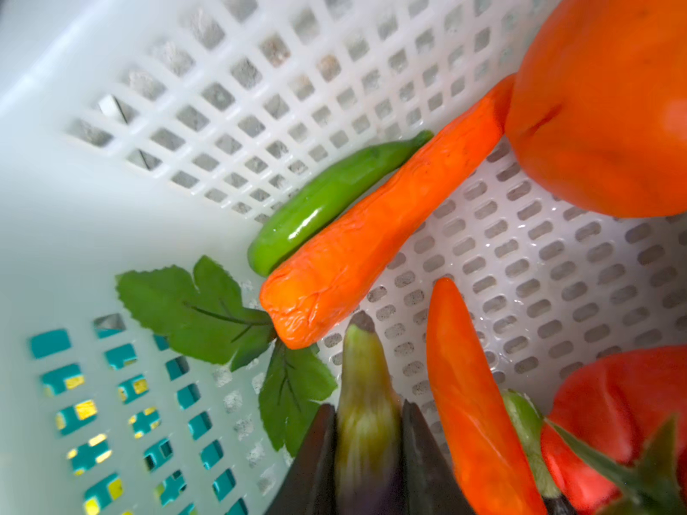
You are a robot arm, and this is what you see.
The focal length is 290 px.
1. From the camera, how far is the tomato at (x=683, y=422)?
Options: 0.043 metres | 0.063 metres | 0.094 metres
0.063 metres
2. is the red chili at (x=469, y=401) nearer to camera compared to the purple eggplant at (x=367, y=392)
Options: No | Yes
No
3. Let me know the depth of the green chili at (x=330, y=196).
Options: 0.124 metres | 0.237 metres
0.124 metres
4. Find the distance between the carrot at (x=384, y=223) and the camera.
Options: 0.190 metres | 0.114 metres
0.114 metres
5. Work out whether the spot at pixel (x=81, y=52) or the spot at pixel (x=264, y=260) is the more distant one.
Options: the spot at pixel (x=264, y=260) | the spot at pixel (x=81, y=52)
the spot at pixel (x=264, y=260)
